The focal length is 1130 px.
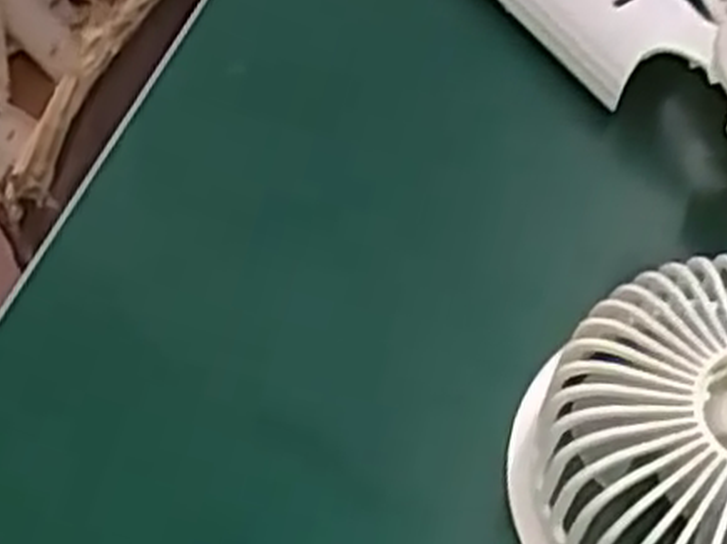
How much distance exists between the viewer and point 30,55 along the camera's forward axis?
3.201ft

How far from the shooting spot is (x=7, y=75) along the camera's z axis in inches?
37.95

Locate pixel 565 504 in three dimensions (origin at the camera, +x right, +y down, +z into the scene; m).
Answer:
(0.042, 0.048, 0.231)

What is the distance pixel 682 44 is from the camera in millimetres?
286

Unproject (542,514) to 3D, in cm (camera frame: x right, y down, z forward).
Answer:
(3.8, 5.2, 23.7)

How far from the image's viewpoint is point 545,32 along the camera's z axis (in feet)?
1.020

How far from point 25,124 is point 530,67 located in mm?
687

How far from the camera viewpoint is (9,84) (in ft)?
3.104

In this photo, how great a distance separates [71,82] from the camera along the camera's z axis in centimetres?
42.1

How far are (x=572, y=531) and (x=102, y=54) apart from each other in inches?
10.87

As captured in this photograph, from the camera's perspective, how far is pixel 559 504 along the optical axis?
9.15 inches

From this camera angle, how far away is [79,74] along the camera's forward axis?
421 mm

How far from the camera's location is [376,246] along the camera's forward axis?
13.10 inches

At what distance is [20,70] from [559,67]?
0.752m

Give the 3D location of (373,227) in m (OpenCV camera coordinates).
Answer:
(0.003, -0.013, 0.332)
